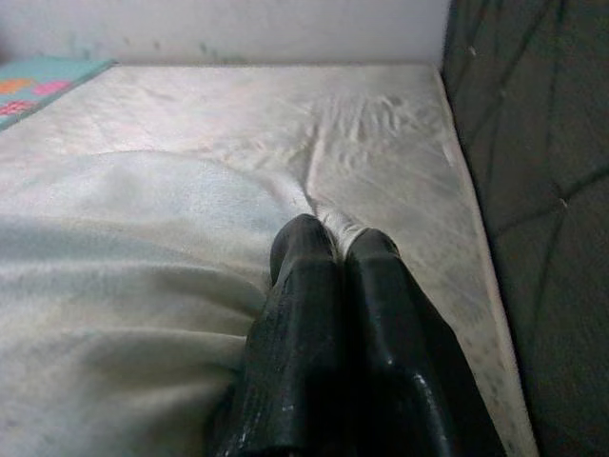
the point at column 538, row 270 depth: 43.0cm
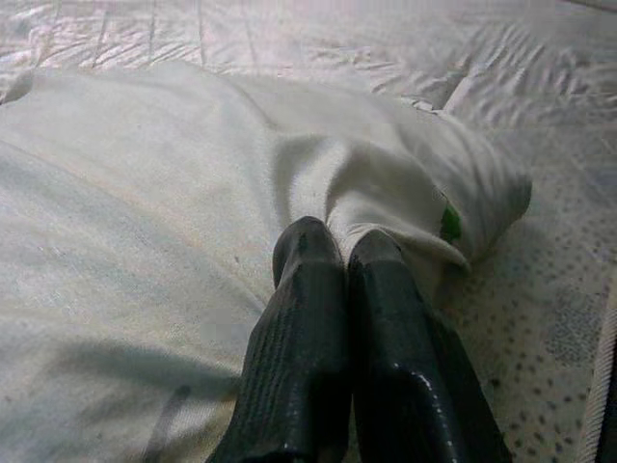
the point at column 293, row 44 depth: 77.8cm
